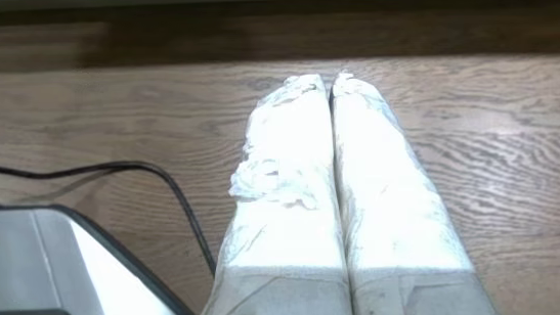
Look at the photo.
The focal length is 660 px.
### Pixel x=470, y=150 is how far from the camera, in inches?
33.2 inches

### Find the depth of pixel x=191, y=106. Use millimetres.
871 millimetres

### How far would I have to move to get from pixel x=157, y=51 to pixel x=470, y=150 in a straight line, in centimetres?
43.4 centimetres

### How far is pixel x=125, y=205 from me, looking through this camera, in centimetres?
84.9 centimetres

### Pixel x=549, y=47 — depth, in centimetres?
86.3 centimetres

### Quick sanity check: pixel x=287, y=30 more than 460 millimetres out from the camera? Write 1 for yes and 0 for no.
1

